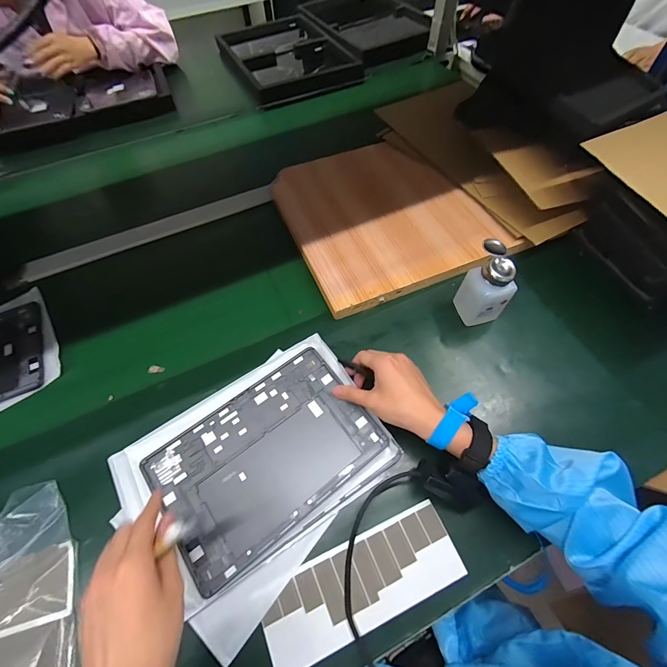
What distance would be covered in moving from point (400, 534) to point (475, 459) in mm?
124

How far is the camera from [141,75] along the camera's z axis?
3.105 feet

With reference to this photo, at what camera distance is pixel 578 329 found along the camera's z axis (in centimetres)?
52.2

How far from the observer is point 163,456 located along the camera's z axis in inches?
16.08

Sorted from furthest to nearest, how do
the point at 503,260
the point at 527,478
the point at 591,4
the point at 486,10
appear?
the point at 486,10 → the point at 591,4 → the point at 503,260 → the point at 527,478

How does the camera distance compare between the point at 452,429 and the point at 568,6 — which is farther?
the point at 568,6

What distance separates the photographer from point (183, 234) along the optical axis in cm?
73.6

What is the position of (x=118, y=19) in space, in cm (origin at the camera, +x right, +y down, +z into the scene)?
(-56.6, -82.4, 88.5)

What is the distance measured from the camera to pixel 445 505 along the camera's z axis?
0.397m

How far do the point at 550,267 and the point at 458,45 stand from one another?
891mm

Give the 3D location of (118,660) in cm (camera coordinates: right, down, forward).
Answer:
(-15.0, 22.8, 23.5)

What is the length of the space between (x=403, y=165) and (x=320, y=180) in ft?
0.544

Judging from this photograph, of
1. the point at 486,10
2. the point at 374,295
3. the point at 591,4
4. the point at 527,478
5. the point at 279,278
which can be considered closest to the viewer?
the point at 527,478

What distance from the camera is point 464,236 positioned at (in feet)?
1.884

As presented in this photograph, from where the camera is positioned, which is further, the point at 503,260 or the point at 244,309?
the point at 244,309

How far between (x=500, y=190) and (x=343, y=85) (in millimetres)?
587

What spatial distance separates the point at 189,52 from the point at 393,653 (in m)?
2.965

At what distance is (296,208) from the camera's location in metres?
0.609

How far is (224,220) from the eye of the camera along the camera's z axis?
75.4 centimetres

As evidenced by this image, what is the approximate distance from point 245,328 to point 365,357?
8.23 inches

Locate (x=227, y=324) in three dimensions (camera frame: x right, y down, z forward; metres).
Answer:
(-0.170, -0.014, 0.540)

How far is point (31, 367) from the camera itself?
1.644 feet

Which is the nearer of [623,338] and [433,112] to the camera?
[623,338]
